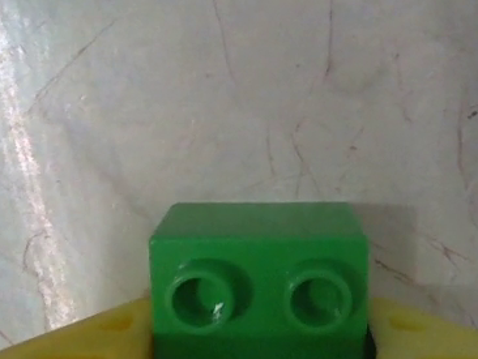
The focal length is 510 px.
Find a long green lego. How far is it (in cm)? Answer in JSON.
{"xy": [260, 312], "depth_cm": 7.3}
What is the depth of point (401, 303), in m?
0.093
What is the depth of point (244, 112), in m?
0.089
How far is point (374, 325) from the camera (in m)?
0.078
